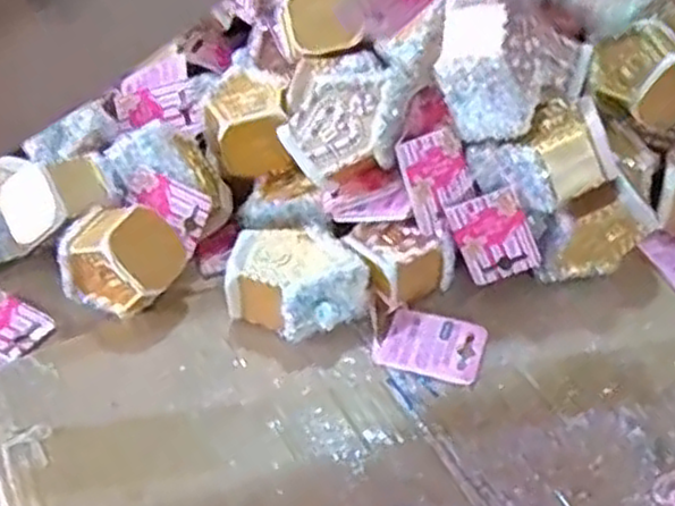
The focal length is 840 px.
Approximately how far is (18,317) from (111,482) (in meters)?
0.153

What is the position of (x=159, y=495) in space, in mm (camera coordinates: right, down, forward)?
(-96, 130, 456)

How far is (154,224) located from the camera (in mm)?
521

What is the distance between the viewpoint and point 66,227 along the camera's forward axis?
21.45 inches

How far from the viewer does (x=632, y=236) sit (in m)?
0.544

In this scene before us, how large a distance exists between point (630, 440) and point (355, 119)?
9.75 inches

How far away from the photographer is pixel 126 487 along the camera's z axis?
0.458 meters

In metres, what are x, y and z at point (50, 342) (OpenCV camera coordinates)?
(-0.184, 0.057, 0.545)

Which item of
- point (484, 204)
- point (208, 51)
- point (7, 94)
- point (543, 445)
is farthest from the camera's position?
point (208, 51)

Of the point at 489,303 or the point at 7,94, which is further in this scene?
the point at 489,303

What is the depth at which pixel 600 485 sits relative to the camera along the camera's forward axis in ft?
1.485

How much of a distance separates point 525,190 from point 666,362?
0.444ft

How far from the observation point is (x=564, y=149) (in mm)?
501

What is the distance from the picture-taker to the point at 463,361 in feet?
1.688

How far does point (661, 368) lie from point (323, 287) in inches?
8.31

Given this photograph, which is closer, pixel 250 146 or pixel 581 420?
pixel 581 420

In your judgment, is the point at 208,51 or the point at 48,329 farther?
the point at 208,51

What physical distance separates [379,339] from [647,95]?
0.816 ft

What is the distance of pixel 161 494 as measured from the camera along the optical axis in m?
0.457

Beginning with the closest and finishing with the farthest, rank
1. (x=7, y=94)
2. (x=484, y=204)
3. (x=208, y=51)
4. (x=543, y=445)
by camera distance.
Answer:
(x=7, y=94) → (x=543, y=445) → (x=484, y=204) → (x=208, y=51)

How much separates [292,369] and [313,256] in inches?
2.78

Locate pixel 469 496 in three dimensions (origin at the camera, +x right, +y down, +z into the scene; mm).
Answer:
(70, 130, 450)

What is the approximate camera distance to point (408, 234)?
1.735ft
